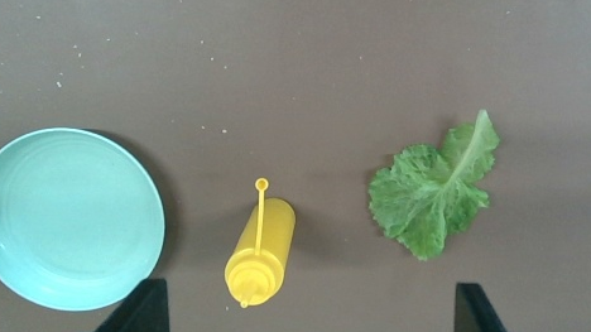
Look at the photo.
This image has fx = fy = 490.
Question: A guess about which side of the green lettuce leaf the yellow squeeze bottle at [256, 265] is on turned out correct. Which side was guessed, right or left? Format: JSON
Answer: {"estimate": "left"}

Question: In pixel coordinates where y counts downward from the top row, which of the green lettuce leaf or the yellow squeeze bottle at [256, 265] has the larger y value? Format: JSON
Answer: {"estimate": "the yellow squeeze bottle"}

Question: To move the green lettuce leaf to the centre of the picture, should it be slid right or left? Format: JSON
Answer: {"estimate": "left"}

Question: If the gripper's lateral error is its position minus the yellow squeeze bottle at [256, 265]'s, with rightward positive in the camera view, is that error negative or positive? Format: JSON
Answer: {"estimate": "positive"}

